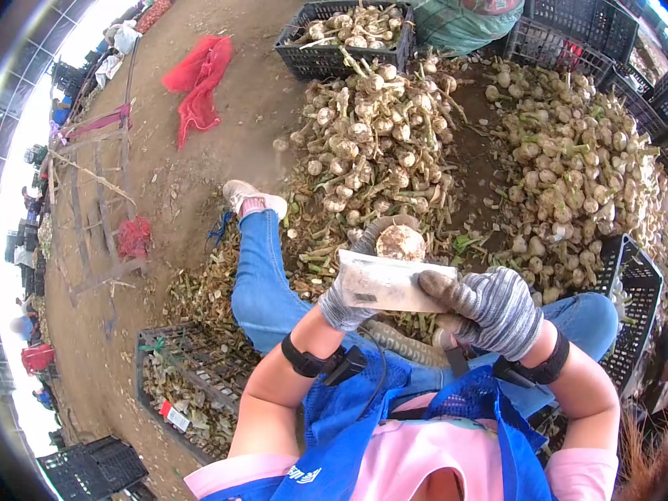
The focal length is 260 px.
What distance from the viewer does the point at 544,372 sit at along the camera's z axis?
0.18 m

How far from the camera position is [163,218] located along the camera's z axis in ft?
3.24

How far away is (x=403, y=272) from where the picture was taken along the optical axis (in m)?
0.23

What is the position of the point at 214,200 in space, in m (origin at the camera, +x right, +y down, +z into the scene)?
(-0.470, -0.193, 0.910)

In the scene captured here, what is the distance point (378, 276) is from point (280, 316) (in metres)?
0.31

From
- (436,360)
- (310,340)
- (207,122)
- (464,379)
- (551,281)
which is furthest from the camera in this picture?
(207,122)

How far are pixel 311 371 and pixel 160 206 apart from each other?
1.14 metres

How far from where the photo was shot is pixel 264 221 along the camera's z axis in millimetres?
686

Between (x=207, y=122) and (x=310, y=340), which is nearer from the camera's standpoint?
(x=310, y=340)

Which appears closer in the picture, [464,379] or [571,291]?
[464,379]

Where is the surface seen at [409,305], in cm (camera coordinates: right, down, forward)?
(6.9, 5.1, 22.5)

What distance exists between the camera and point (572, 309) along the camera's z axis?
12.09 inches

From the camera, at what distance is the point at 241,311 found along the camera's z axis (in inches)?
18.90

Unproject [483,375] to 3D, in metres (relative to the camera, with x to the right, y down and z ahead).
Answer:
(0.237, 0.204, 0.324)

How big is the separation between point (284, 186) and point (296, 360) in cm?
63.8

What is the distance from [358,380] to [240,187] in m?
0.66

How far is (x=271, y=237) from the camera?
0.66 m

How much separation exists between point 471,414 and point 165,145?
1529 millimetres

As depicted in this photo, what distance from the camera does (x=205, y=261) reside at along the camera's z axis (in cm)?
88.0

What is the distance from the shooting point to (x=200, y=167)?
37.69 inches

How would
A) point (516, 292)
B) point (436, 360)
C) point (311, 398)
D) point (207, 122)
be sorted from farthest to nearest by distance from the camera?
point (207, 122) → point (436, 360) → point (311, 398) → point (516, 292)

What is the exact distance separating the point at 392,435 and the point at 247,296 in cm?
37.6

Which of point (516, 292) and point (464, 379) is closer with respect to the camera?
point (516, 292)
